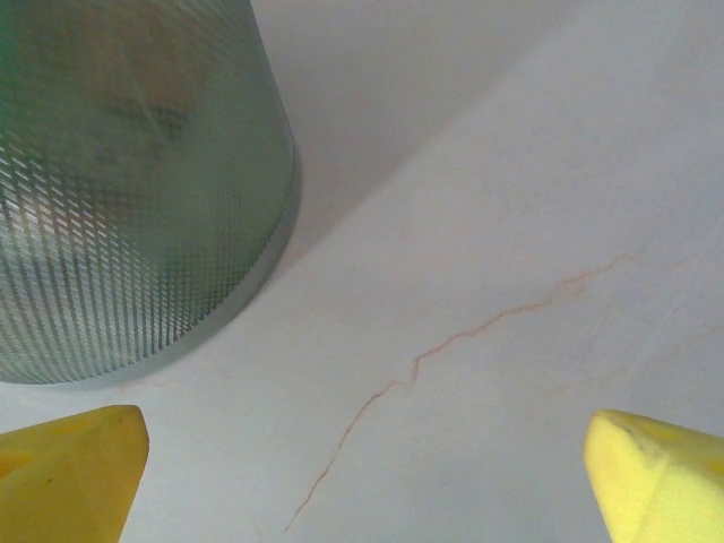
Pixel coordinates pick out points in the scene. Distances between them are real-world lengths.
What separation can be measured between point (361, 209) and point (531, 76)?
12.8 centimetres

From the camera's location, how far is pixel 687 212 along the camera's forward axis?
7.93 inches

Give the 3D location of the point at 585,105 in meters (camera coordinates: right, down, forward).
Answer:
(0.121, -0.089, 0.237)

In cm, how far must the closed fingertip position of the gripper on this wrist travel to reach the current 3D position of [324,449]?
9.7

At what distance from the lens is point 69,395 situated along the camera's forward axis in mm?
211

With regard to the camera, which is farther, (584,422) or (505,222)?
(505,222)

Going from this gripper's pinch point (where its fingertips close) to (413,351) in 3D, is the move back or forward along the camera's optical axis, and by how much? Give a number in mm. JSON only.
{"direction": "forward", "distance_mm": 100}

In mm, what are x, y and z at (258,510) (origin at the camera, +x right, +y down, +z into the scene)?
(-40, 95, 175)

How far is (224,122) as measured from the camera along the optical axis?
158mm

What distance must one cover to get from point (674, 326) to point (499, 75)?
16.4cm

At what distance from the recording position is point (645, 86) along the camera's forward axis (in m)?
0.236

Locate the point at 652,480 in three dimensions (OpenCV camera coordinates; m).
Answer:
(0.049, 0.035, 0.074)

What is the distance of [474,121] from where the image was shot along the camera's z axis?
0.244 metres

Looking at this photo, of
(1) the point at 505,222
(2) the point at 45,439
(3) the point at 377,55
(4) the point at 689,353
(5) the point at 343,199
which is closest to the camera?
(2) the point at 45,439

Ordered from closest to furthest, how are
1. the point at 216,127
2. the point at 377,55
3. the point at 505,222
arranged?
the point at 216,127 → the point at 505,222 → the point at 377,55

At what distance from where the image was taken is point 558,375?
17.9cm

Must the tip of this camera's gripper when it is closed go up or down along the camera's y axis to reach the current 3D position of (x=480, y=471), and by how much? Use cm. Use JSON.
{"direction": "down", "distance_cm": 4.3}

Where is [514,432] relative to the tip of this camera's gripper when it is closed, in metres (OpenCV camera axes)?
(0.059, 0.029, 0.079)

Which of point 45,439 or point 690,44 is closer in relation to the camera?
point 45,439

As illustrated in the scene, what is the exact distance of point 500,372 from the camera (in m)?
0.184

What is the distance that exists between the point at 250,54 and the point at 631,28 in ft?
0.740

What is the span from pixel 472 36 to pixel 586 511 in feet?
0.854

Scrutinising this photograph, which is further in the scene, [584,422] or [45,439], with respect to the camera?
[584,422]

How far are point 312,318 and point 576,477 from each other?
4.88 inches

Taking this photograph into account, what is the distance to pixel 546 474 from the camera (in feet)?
0.540

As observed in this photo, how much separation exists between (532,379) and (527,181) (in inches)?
3.91

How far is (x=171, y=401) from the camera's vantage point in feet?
0.659
